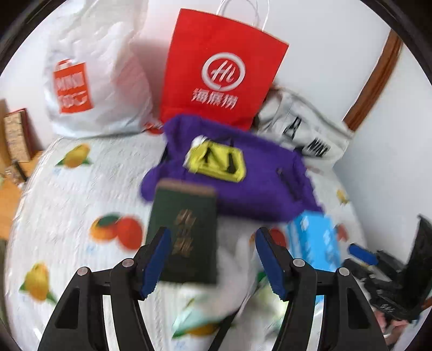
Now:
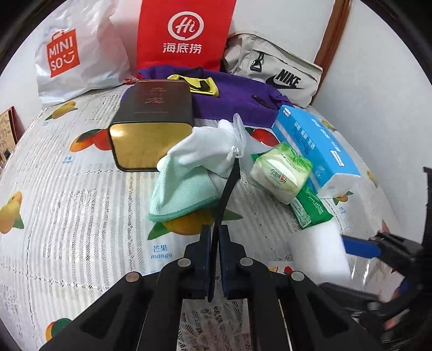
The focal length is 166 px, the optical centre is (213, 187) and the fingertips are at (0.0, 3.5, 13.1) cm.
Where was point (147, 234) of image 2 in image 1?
[171, 337]
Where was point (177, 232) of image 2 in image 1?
[192, 334]
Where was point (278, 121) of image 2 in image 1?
[294, 224]
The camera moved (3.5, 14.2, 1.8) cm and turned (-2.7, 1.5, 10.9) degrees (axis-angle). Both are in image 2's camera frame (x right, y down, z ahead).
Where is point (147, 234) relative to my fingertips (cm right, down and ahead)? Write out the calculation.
Match in image 1: (171, 337)
Lens distortion: too large to triangulate
Depth: about 12.7 cm
Right of the camera: about -5.5 cm
Down from the camera: about 3.9 cm
From the fingertips = (right, down, depth) - fingertips = (-5.5, 3.9, 12.7) - (0.0, 3.5, 13.1) = (-5.5, 0.4, -0.4) cm
Is that point where the fingertips would close? no
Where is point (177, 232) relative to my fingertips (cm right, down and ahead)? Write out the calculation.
Match in image 1: (192, 334)
Lens distortion: too large to triangulate
Depth: about 13.5 cm
Right of the camera: about -3.0 cm
Down from the camera: about 3.8 cm
From the fingertips = (right, down, depth) - fingertips = (-3.0, 3.8, 13.5) - (0.0, 3.5, 13.1) = (-3.0, 0.3, 0.4) cm
Is that point where the fingertips would close? maybe
